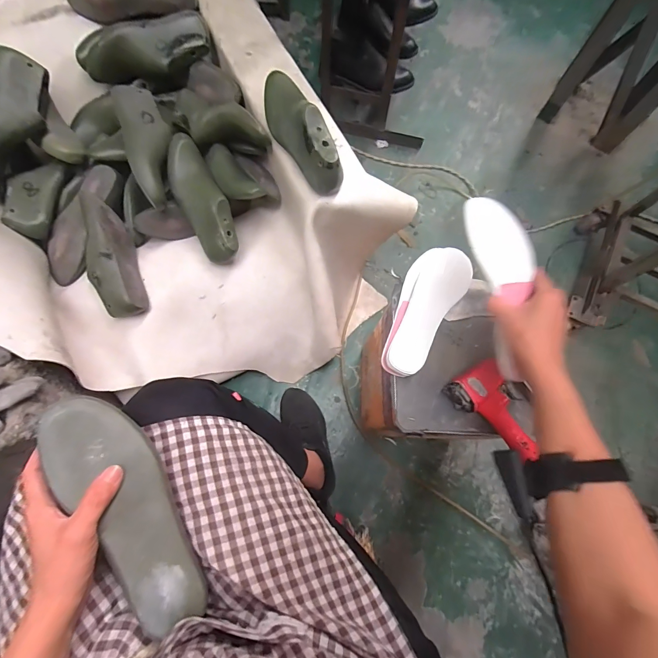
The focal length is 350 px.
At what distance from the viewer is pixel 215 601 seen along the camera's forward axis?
36.4 centimetres

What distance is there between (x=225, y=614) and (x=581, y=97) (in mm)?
1745

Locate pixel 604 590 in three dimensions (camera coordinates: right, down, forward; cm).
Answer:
(22.8, 21.6, 28.4)

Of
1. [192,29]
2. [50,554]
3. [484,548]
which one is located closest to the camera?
[50,554]

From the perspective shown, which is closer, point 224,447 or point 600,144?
point 224,447

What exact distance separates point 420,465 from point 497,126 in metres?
1.130

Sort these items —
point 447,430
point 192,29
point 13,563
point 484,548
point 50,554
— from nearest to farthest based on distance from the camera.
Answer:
1. point 50,554
2. point 13,563
3. point 447,430
4. point 192,29
5. point 484,548

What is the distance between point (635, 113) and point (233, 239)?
122.0 cm

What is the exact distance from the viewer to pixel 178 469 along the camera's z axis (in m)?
0.379

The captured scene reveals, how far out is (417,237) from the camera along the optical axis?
1.042m

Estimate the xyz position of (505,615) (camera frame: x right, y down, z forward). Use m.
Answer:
(0.401, 0.650, 0.778)

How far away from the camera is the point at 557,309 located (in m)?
0.421

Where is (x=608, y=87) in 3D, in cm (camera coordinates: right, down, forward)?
(95.1, -82.0, 120.6)

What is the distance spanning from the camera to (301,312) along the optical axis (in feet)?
2.794

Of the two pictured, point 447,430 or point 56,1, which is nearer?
point 447,430

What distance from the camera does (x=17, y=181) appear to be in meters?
0.679

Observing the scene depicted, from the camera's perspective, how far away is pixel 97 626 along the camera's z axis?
333mm

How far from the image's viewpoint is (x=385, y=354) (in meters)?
0.561

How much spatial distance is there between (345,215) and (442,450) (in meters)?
0.603

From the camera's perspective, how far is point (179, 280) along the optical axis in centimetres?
74.4

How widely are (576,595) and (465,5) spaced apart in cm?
179.7

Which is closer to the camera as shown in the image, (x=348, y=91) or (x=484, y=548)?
(x=484, y=548)

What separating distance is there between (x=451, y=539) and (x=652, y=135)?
1.473 metres
